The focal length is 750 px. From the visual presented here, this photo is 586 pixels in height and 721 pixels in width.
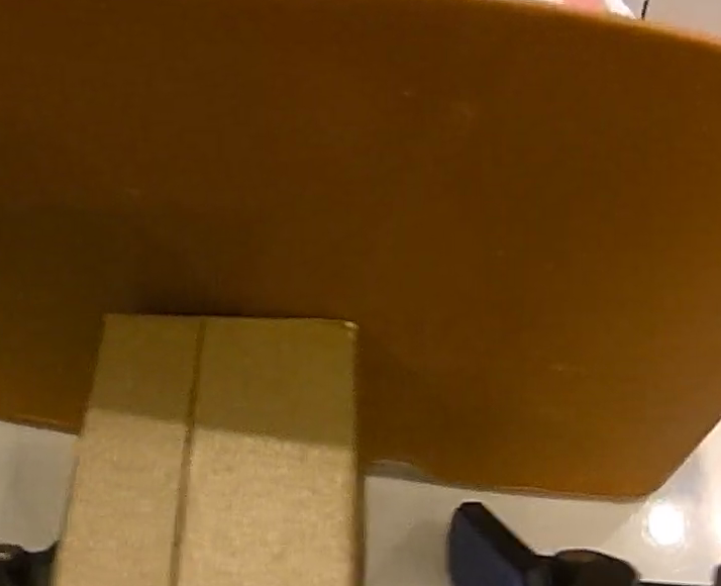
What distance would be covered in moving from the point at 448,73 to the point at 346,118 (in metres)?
0.01

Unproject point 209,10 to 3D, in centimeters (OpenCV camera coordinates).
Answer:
(-1.7, -3.4, 8.5)

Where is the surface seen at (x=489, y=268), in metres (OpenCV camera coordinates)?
(0.020, -0.004, 0.114)

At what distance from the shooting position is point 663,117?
0.09 meters

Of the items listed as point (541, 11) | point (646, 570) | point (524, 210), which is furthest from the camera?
point (646, 570)

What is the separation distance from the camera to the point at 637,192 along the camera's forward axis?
100 millimetres

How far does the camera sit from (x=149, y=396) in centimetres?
11.2

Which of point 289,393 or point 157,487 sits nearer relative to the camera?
point 157,487

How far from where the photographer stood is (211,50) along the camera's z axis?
0.09 meters

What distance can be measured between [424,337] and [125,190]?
55mm

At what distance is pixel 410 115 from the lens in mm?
94

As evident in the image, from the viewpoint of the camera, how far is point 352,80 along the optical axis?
91mm

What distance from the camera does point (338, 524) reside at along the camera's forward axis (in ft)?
0.30

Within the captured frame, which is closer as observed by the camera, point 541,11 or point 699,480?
point 541,11

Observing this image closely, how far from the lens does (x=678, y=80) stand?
8.6 centimetres

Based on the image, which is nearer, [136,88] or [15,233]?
[136,88]

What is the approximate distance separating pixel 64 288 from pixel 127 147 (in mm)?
38

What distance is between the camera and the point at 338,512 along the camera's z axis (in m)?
0.09

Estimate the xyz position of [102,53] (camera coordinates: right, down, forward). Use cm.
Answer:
(-3.2, -3.1, 9.0)

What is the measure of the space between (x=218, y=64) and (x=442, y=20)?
0.092ft

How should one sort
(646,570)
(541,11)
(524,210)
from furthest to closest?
1. (646,570)
2. (524,210)
3. (541,11)

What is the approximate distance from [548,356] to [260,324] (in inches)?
1.97

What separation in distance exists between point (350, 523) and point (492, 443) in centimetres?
6.7
